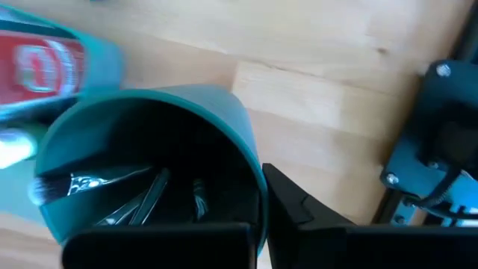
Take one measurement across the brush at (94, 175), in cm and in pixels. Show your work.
Real size: about 4.2 cm
Edges: (29, 194), (131, 165)
Size in pixels = sqrt((131 - 29)^2 + (194 - 165)^2) = 106 px
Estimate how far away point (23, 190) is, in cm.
29.9
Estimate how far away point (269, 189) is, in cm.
8.2
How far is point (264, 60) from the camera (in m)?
0.237
